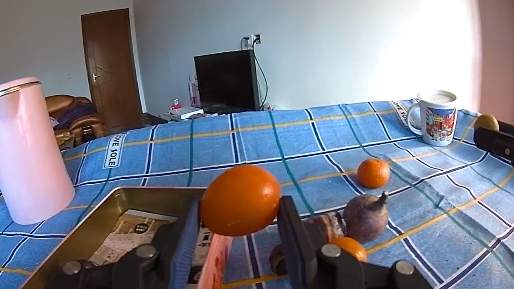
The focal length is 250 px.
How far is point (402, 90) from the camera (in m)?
1.07
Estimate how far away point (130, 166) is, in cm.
42.1
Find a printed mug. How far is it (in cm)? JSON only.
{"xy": [436, 105], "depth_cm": 36.3}
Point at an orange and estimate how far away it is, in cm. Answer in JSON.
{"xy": [239, 202], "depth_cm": 11.2}
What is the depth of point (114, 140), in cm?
46.2
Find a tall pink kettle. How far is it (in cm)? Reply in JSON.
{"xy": [26, 159], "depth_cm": 27.2}
